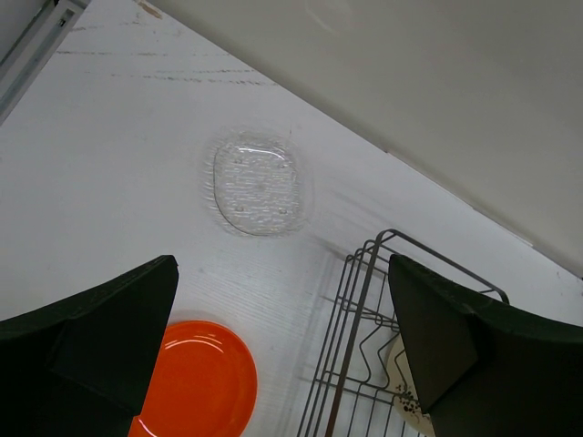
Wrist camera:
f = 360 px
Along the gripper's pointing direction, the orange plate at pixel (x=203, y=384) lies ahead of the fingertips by 2.9 cm.
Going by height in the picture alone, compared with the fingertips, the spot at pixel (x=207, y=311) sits lower.
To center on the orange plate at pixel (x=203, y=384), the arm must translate left.
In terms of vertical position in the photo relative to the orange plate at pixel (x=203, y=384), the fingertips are further up.
